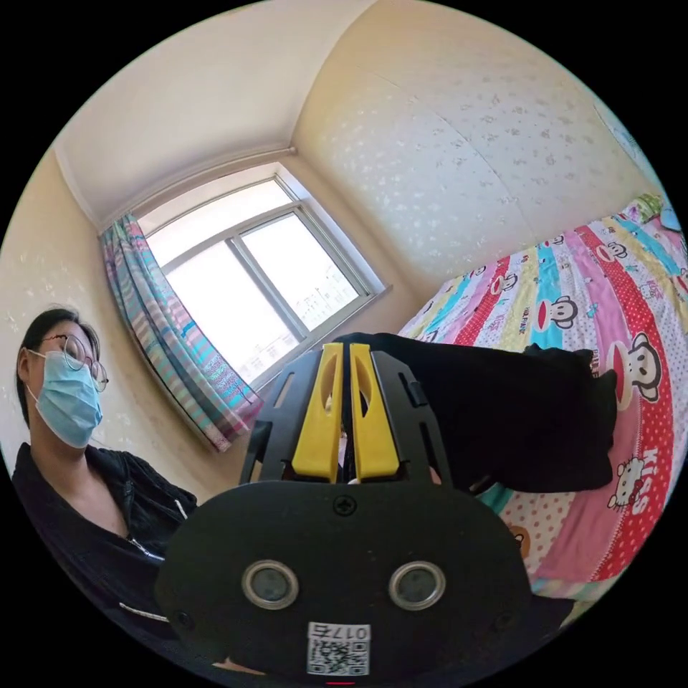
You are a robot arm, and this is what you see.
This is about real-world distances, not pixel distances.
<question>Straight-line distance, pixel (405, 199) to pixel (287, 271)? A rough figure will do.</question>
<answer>approx. 4 ft</answer>
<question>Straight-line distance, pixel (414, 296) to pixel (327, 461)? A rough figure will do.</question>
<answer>approx. 7 ft</answer>
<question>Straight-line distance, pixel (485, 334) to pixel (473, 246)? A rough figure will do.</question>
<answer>approx. 4 ft</answer>
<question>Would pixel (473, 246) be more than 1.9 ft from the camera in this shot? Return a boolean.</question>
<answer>true</answer>
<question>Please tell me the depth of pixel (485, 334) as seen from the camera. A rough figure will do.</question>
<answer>approx. 2 ft</answer>
